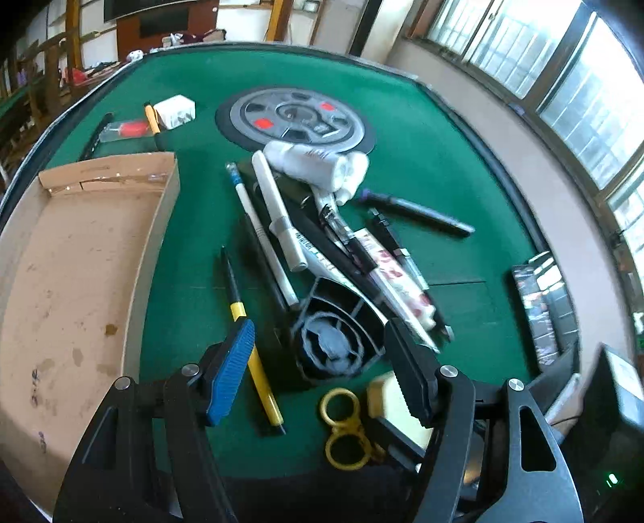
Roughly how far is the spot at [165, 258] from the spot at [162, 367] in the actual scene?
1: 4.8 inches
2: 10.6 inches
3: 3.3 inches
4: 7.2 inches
3
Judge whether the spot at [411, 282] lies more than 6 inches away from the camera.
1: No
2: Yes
2
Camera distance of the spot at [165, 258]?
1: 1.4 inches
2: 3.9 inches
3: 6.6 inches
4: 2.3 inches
3
